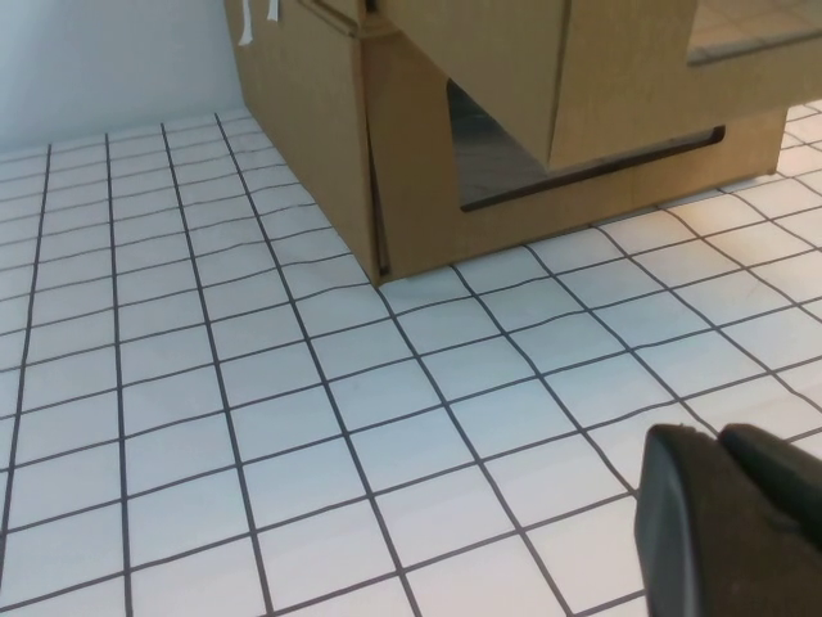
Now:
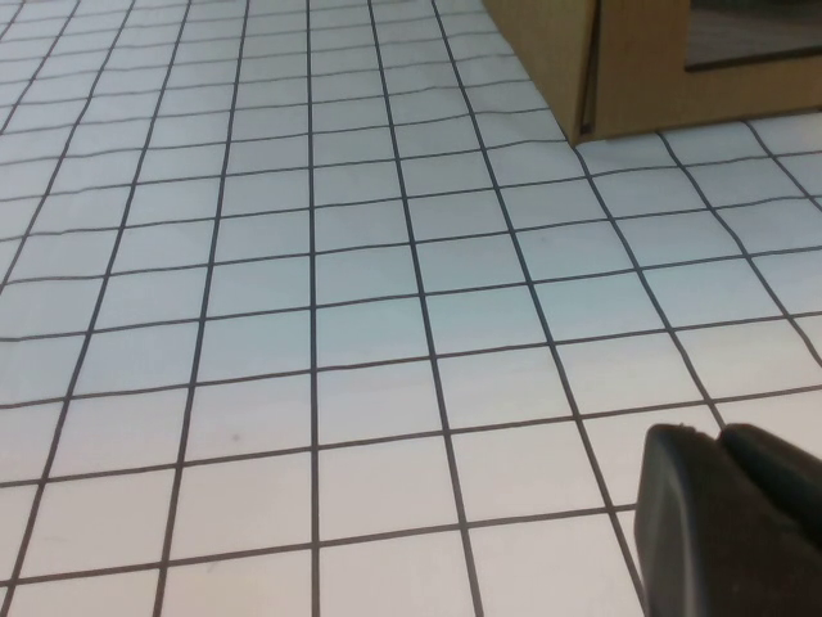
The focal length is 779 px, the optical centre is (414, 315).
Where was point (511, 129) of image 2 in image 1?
[318, 277]
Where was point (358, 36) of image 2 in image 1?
[162, 200]
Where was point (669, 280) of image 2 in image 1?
[474, 411]
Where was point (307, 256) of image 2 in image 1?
[115, 442]
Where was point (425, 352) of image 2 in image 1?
[245, 528]
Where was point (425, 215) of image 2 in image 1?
[239, 377]
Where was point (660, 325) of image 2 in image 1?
[470, 458]
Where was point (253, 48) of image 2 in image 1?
[53, 224]
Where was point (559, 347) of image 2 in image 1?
[378, 498]
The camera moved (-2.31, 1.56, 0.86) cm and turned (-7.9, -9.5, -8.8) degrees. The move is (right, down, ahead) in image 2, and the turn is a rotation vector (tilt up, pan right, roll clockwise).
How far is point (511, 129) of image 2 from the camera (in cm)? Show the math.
Match in image 1: (318, 277)
Lens distortion: small
With the camera's turn undone = (318, 277) rotated by (7.9, 9.5, 8.8) degrees = (462, 164)
Shift in x = 462 - 511 = -49 px
Pixels from centre = 462 - 414 = 48 px
Depth = (focal length * move right - pixels from centre * move ahead) / shift = (779 * (-2.31) - 48 * 0.86) / (-49) = (-1799.49 - 41.28) / (-49) = -1840.77 / (-49) = 37.6 cm
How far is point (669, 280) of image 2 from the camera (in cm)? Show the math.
Match in image 1: (474, 411)
Lens distortion: small
With the camera's turn undone = (474, 411) rotated by (7.9, 9.5, 8.8) degrees = (598, 323)
Shift in x = 598 - 669 = -71 px
Pixels from centre = 598 - 414 = 184 px
Depth = (focal length * move right - pixels from centre * move ahead) / shift = (779 * (-2.31) - 184 * 0.86) / (-71) = (-1799.49 - 158.24) / (-71) = -1957.73 / (-71) = 27.6 cm
